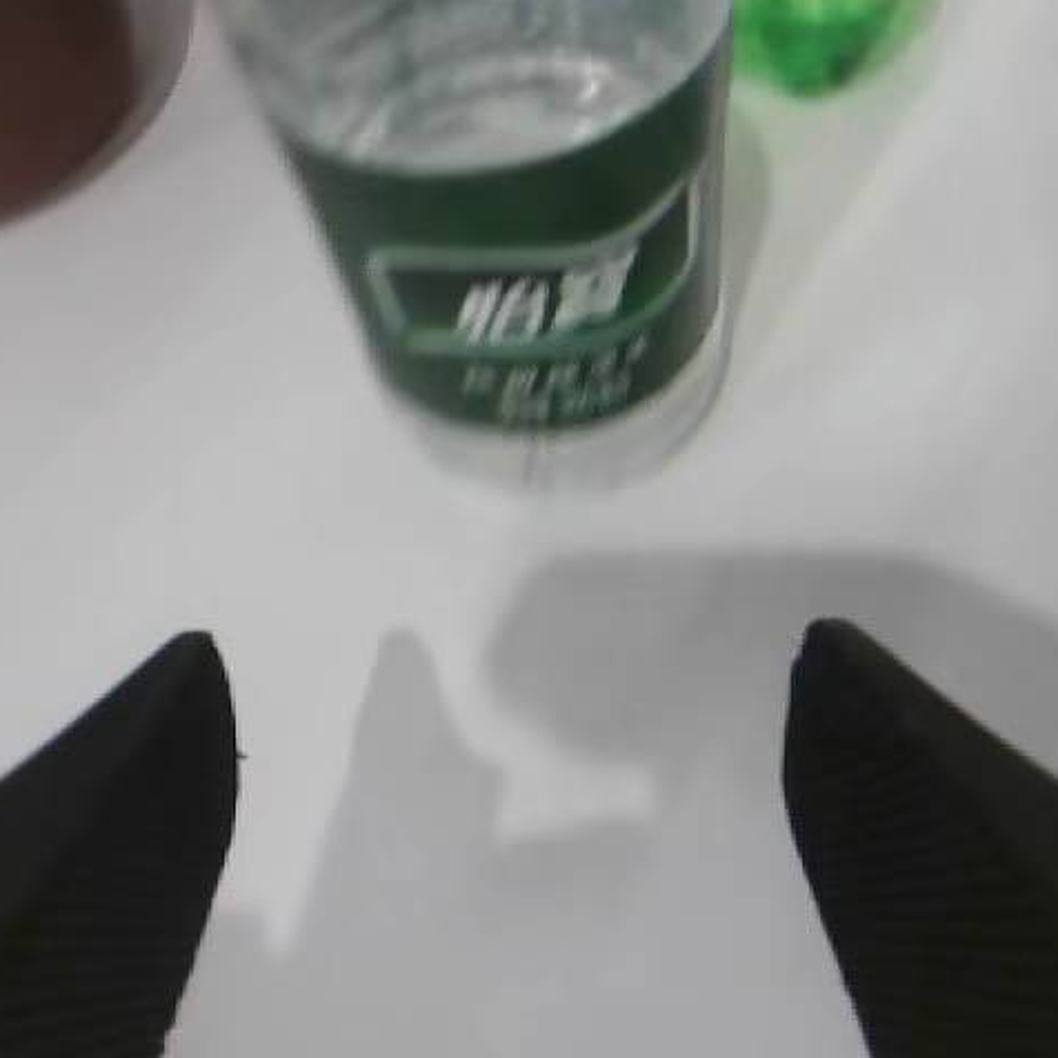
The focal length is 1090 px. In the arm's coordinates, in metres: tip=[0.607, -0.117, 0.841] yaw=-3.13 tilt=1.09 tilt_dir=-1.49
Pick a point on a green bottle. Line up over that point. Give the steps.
Green bottle: pixel (814, 41)
Going straight down, the gripper lands at: (528, 766)
Offset right in the image ≈ 0.051 m
Offset up in the image ≈ 0.111 m
Image right, in the arm's axes = (cos(yaw), sin(yaw)) = (cos(-3.13), sin(-3.13)) = (-1.000, -0.012)
Image up, in the arm's axes = (-sin(yaw), cos(yaw)) = (0.012, -1.000)
Move = offset right × image right + offset up × image up = 0.051 × (-1.000, -0.012) + 0.111 × (0.012, -1.000) = (-0.050, -0.112) m
Goal = tip + move = (0.607, -0.117) + (-0.050, -0.112) = (0.557, -0.229) m
Length of the move = √((-0.050)² + (-0.112)²) = 0.123 m
Already lined up (within 0.02 m)? 0.123 ≥ 0.02, so no
